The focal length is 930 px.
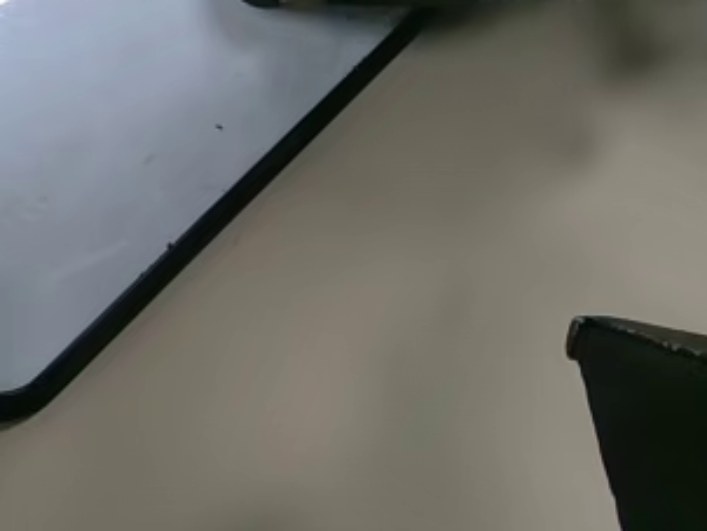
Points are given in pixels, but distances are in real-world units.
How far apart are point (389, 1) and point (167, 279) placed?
6.9 centimetres

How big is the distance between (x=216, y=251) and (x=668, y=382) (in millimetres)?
95

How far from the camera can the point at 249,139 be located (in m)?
0.176

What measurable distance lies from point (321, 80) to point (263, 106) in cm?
1.6

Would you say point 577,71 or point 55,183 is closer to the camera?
point 55,183

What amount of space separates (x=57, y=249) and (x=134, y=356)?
0.88 inches

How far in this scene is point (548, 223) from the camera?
0.184m

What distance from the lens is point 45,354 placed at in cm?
14.6

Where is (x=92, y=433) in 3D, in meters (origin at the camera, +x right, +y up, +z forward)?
(-0.041, -0.027, 0.143)

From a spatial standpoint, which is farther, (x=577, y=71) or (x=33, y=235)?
(x=577, y=71)

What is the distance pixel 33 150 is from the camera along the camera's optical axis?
147 millimetres

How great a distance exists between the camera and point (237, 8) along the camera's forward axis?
0.176 metres

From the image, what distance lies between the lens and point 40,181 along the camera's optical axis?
147 mm

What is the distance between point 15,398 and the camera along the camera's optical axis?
142mm

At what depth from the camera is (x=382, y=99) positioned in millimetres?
196

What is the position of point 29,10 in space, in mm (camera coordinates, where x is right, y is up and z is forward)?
(-53, 43, 147)

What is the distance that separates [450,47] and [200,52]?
6.2cm

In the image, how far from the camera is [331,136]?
18.8cm

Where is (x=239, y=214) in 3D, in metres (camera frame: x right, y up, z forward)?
(-0.021, 0.010, 0.174)
